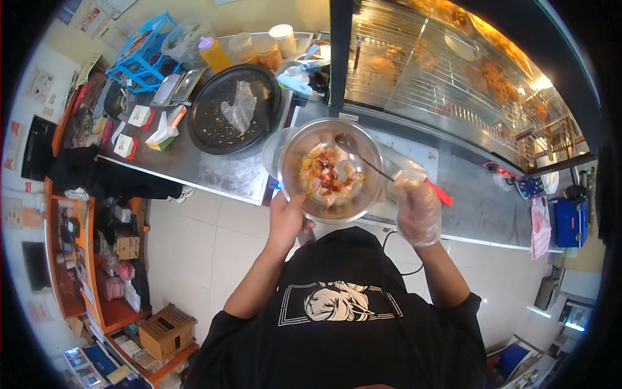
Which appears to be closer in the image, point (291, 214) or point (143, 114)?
point (291, 214)

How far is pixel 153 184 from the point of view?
148.6 cm

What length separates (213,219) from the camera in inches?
58.93

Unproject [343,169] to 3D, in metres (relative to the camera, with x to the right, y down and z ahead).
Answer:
(0.083, -0.054, 0.451)

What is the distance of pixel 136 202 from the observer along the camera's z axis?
4.681 ft

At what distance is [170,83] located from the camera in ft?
2.039

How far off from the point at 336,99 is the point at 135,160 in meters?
0.989

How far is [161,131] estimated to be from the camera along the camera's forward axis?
0.646 meters

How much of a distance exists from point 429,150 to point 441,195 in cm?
17.1

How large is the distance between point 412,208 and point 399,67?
16.05 inches

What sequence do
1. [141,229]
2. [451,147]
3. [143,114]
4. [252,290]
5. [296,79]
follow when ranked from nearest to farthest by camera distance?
[252,290] → [296,79] → [451,147] → [143,114] → [141,229]

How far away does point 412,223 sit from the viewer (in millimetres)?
303

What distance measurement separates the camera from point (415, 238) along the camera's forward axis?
308 millimetres

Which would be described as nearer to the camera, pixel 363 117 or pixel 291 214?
pixel 291 214

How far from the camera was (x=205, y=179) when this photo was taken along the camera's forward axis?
66.3cm

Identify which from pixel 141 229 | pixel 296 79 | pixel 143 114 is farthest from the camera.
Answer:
pixel 141 229

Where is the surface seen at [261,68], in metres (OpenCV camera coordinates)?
(-0.170, -0.469, 0.634)

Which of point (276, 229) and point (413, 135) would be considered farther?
point (413, 135)

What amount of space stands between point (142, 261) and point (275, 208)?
6.882 feet

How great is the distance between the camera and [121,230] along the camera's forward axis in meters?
1.278

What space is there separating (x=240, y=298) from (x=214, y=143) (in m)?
0.516

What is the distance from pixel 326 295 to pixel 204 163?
64.9 centimetres

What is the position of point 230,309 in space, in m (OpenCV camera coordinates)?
(-0.157, 0.240, 0.340)
